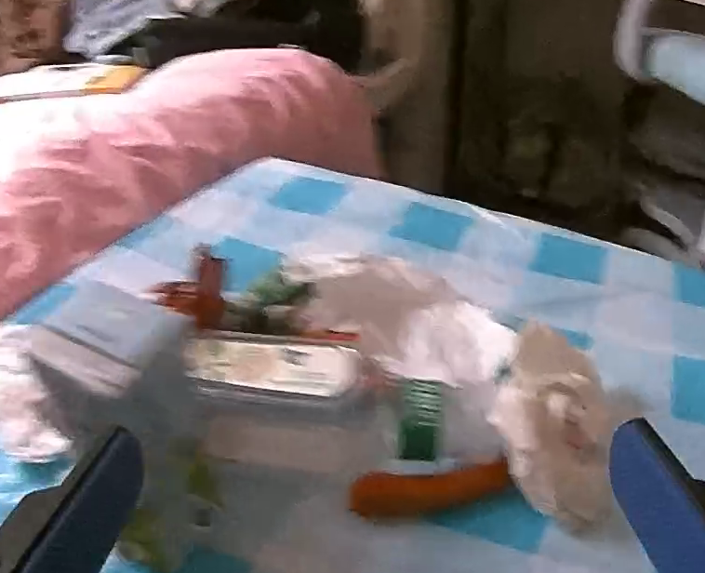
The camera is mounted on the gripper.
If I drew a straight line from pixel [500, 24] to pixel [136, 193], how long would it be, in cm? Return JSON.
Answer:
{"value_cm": 124.9}
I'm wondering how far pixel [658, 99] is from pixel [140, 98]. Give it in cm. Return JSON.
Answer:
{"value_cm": 120.5}
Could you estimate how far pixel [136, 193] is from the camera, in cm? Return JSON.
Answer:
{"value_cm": 47.8}
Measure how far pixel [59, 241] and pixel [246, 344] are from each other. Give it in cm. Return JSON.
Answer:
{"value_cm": 24.3}
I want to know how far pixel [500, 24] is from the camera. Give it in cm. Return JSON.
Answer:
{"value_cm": 138.9}
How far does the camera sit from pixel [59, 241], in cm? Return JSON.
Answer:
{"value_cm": 41.4}
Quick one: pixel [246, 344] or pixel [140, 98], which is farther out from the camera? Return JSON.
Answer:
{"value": "pixel [140, 98]"}
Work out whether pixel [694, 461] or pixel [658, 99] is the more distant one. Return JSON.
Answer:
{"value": "pixel [658, 99]"}
